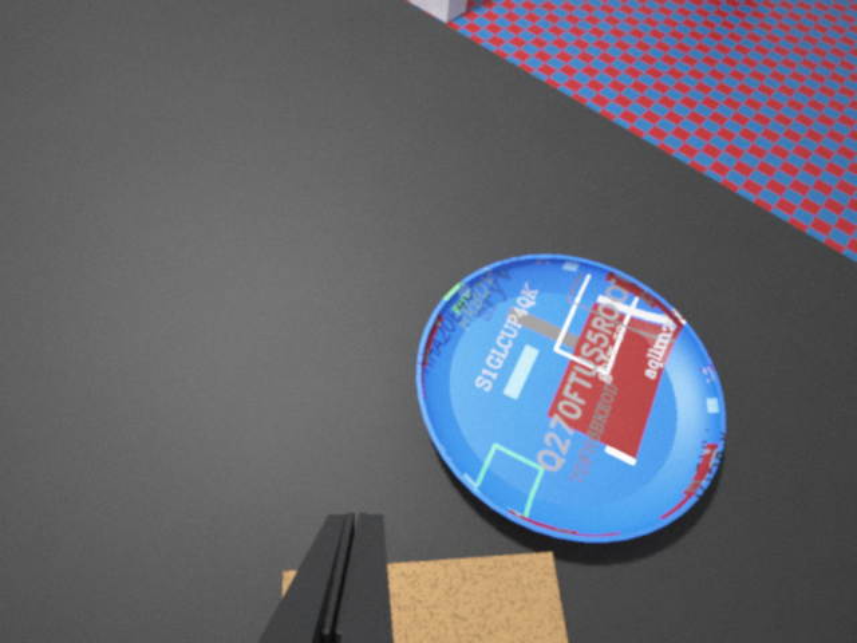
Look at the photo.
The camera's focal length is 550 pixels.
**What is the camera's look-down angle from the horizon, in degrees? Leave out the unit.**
59

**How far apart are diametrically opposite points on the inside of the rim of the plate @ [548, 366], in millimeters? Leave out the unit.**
157

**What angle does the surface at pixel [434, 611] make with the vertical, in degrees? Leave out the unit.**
90

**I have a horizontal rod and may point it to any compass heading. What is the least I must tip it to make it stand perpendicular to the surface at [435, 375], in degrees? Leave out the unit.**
58

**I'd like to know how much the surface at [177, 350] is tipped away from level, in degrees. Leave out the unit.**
0

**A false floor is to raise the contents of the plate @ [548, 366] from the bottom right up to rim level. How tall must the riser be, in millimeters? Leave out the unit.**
13

